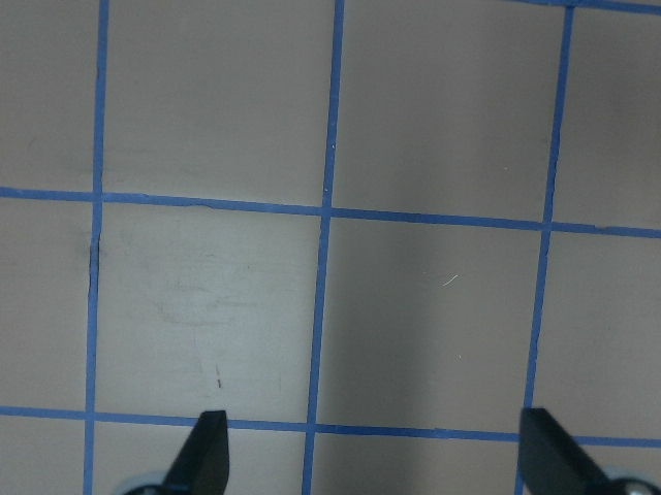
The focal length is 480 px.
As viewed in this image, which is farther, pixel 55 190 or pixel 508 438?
pixel 508 438

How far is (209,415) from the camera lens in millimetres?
142

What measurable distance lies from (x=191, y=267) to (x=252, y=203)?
0.311ft

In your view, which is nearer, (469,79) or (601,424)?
(469,79)

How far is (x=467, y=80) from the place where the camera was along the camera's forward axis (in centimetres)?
50.7

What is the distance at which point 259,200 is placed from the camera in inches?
20.03

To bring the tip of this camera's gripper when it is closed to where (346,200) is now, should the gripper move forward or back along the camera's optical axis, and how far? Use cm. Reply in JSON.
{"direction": "forward", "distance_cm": 35.1}

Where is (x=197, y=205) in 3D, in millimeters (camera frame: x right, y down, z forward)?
(-146, -44, 507)

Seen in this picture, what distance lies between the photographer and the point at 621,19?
20.01 inches

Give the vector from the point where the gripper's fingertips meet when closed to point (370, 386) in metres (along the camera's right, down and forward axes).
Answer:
(0.027, 0.096, 0.367)

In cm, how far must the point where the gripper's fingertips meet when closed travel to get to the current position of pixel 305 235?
36.2

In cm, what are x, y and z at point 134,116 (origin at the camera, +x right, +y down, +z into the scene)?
(-20.9, -13.7, 49.8)

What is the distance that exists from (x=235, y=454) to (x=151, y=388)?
118 millimetres

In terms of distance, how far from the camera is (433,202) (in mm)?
515

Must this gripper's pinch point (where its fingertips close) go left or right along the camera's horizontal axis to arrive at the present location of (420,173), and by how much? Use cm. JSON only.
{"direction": "right", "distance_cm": 8.0}

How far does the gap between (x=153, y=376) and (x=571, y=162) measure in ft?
1.67

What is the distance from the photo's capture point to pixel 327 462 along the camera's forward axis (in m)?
0.53

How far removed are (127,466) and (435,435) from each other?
1.123 feet

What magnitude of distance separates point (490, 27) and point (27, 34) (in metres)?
0.48

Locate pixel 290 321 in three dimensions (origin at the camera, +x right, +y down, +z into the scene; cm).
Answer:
(-4.8, 8.1, 51.9)

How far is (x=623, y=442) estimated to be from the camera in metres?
0.54

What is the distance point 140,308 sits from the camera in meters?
0.51

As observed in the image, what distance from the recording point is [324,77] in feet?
1.65

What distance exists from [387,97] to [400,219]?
13.0 centimetres
